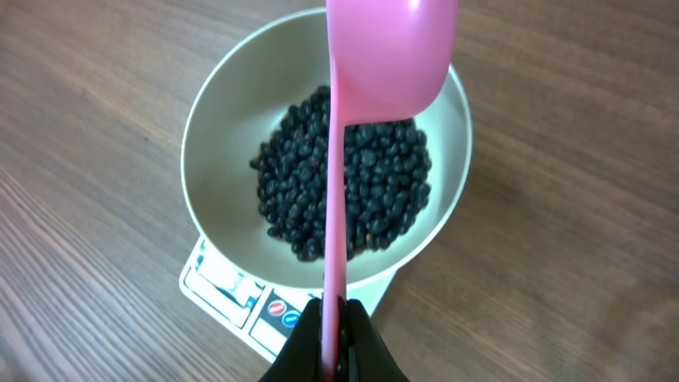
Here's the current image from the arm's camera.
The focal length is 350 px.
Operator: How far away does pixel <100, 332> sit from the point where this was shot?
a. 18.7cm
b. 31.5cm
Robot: b
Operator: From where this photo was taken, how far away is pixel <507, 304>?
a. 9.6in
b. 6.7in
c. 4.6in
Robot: a
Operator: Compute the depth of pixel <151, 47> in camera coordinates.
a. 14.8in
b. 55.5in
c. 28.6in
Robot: a
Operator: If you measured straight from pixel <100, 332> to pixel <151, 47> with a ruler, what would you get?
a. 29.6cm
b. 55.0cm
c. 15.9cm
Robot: a
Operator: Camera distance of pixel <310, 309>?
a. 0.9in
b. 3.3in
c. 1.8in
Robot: b
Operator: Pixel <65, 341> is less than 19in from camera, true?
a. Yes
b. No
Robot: a
